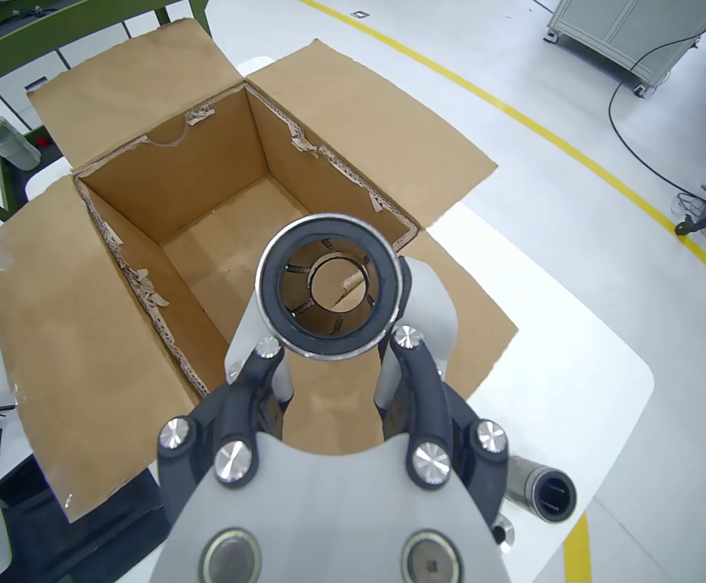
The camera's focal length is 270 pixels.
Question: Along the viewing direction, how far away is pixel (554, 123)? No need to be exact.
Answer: That's 1.5 m.

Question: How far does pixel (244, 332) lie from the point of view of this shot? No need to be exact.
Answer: Close to 0.1 m.

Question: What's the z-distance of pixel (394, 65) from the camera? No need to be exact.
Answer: The camera is 1.7 m from pixel (394, 65).

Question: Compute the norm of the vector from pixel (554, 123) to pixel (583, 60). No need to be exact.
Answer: approx 1.0 m

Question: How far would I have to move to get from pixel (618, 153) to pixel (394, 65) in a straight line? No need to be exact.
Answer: 1.5 m or so.

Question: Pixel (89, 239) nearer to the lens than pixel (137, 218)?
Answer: Yep.

